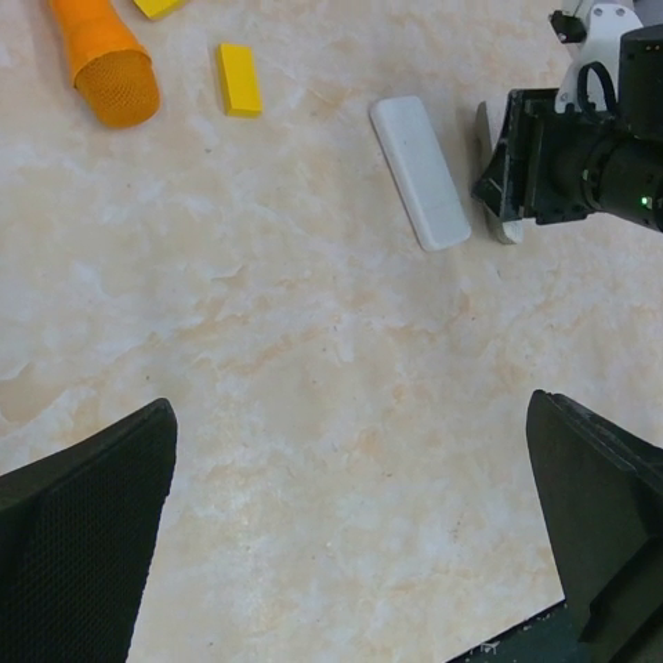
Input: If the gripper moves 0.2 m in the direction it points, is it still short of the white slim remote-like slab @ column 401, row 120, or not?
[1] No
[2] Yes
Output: [2] Yes
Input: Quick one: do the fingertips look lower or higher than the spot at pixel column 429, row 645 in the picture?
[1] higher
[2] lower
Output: [1] higher
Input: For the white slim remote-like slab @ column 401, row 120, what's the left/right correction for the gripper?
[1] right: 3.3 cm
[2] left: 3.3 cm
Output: [1] right: 3.3 cm
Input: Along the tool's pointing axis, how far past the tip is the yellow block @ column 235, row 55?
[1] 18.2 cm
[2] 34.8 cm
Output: [2] 34.8 cm
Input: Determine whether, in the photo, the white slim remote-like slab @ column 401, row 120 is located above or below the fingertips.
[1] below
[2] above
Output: [2] above
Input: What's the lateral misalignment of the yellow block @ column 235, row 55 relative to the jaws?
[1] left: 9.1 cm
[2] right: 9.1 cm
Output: [1] left: 9.1 cm
